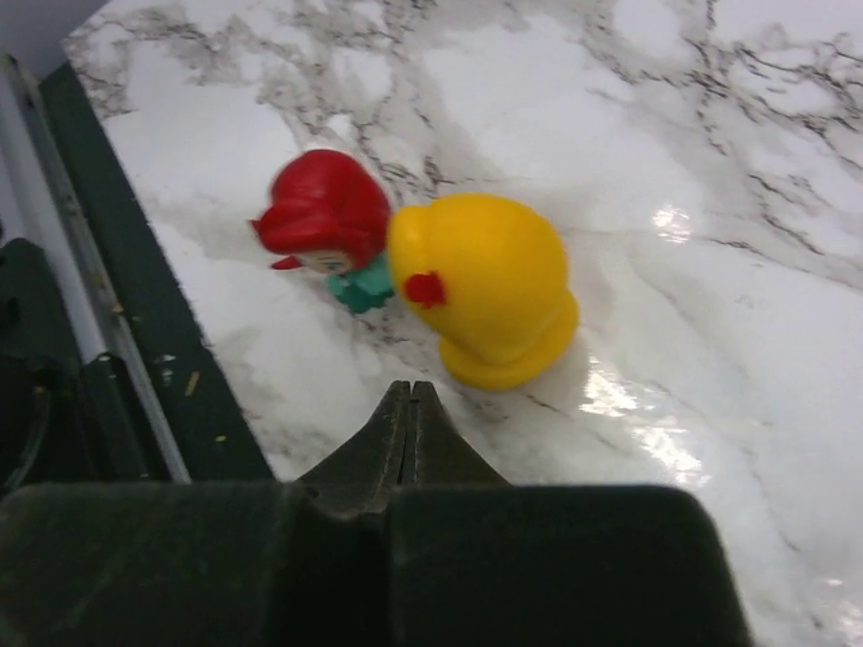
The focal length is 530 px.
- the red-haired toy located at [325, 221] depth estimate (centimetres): 13.1
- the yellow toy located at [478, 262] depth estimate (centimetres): 10.6
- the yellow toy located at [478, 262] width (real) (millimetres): 35
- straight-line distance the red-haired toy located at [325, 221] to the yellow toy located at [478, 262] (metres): 0.046
